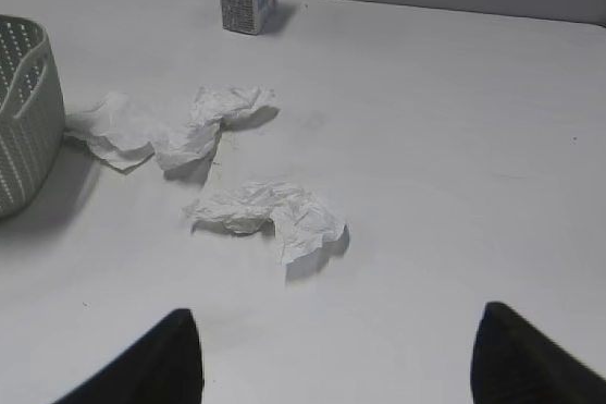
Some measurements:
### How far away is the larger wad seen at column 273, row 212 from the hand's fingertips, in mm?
282mm

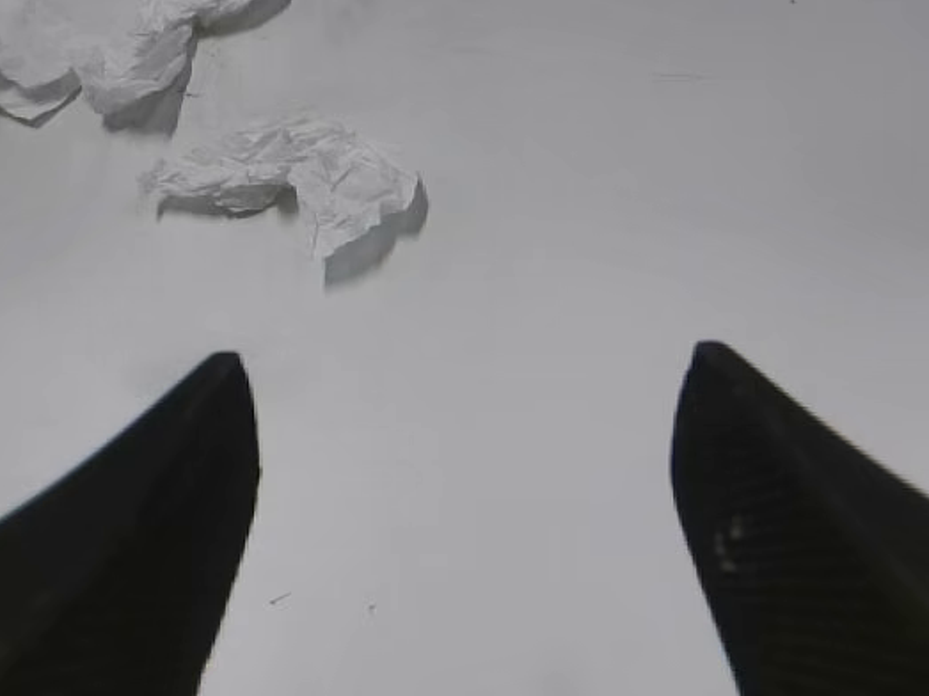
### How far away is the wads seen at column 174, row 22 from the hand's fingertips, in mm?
388mm

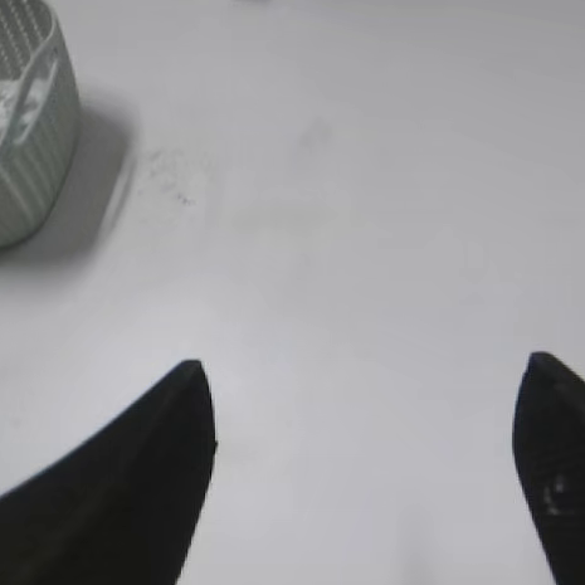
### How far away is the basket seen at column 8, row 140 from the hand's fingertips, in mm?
287mm

